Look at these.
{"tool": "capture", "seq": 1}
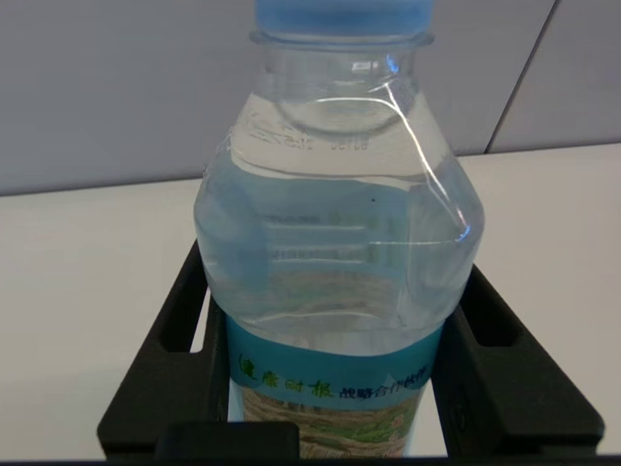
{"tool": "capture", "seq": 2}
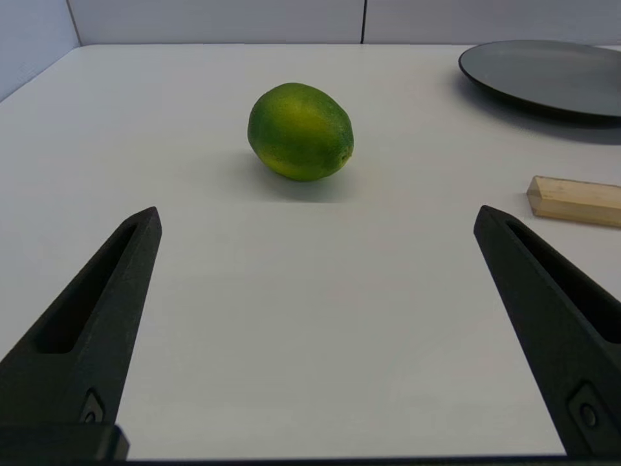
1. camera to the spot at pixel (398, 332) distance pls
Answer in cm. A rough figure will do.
22
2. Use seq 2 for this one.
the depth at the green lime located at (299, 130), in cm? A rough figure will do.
28
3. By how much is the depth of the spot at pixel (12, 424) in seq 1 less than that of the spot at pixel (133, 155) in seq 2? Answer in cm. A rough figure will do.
17
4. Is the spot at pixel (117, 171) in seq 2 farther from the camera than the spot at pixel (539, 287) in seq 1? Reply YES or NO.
YES.
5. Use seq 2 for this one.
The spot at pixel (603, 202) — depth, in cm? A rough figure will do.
29
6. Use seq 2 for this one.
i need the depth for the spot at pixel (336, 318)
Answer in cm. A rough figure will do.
22
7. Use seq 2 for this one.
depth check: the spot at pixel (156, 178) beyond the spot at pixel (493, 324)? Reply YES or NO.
YES.
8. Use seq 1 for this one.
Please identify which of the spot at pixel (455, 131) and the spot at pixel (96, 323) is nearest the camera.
spot at pixel (96, 323)
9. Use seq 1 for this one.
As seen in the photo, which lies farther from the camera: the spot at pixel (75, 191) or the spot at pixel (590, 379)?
spot at pixel (75, 191)
